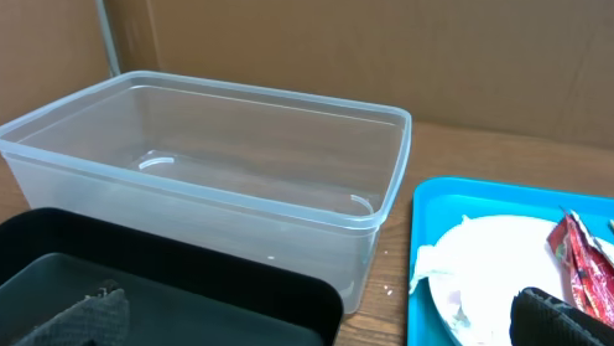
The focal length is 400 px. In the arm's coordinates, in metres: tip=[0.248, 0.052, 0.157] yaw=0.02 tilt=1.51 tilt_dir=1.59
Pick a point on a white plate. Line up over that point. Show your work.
White plate: at (495, 248)
Spot straight below the gripper: below the image
Gap right in the image: about 0.159 m
Gap up in the image: about 0.200 m
Image right, in the arm's axes = (cos(yaw), sin(yaw)) = (cos(0.02), sin(0.02)) = (1.000, 0.020)
Image up, in the arm's axes = (-sin(yaw), cos(yaw)) = (-0.020, 1.000)
Move = gap right * image right + gap up * image up = 0.159 * (1.000, 0.020) + 0.200 * (-0.020, 1.000) = (0.155, 0.203) m
New position = tip + move = (0.248, 0.052) + (0.155, 0.203) = (0.403, 0.255) m
Length of the move = sqrt(0.155^2 + 0.203^2) = 0.255 m
Lined up before moving (within 0.02 m)? 0.255 >= 0.02, so no
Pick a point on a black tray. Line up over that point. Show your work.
Black tray: at (237, 319)
Spot straight below the gripper: below the image
Gap right in the image: about -0.051 m
Gap up in the image: about 0.127 m
Image right, in the arm's axes = (cos(yaw), sin(yaw)) = (cos(0.02), sin(0.02)) = (1.000, 0.020)
Image up, in the arm's axes = (-sin(yaw), cos(yaw)) = (-0.020, 1.000)
Move = gap right * image right + gap up * image up = -0.051 * (1.000, 0.020) + 0.127 * (-0.020, 1.000) = (-0.054, 0.126) m
New position = tip + move = (0.248, 0.052) + (-0.054, 0.126) = (0.194, 0.178) m
Length of the move = sqrt((-0.054)^2 + 0.126^2) = 0.137 m
Lined up before moving (within 0.02 m)? 0.137 >= 0.02, so no
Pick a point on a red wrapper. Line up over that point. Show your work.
Red wrapper: at (610, 298)
Spot straight below the gripper: below the image
Gap right in the image: about 0.216 m
Gap up in the image: about 0.137 m
Image right, in the arm's axes = (cos(yaw), sin(yaw)) = (cos(0.02), sin(0.02)) = (1.000, 0.020)
Image up, in the arm's axes = (-sin(yaw), cos(yaw)) = (-0.020, 1.000)
Move = gap right * image right + gap up * image up = 0.216 * (1.000, 0.020) + 0.137 * (-0.020, 1.000) = (0.213, 0.141) m
New position = tip + move = (0.248, 0.052) + (0.213, 0.141) = (0.461, 0.193) m
Length of the move = sqrt(0.213^2 + 0.141^2) = 0.255 m
Lined up before moving (within 0.02 m)? 0.255 >= 0.02, so no
